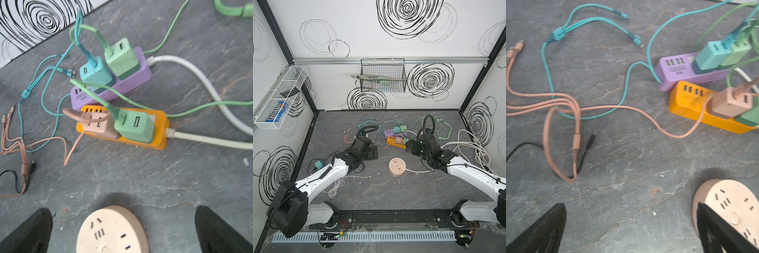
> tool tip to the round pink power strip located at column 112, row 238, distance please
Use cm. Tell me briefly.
approx 14.3 cm
